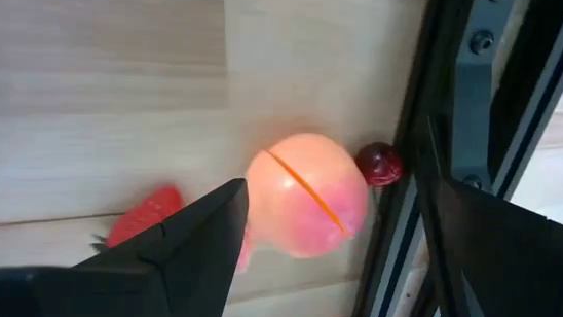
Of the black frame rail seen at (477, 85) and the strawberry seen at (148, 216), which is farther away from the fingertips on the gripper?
The strawberry.
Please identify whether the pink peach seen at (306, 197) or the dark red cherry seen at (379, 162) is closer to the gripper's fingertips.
The pink peach.
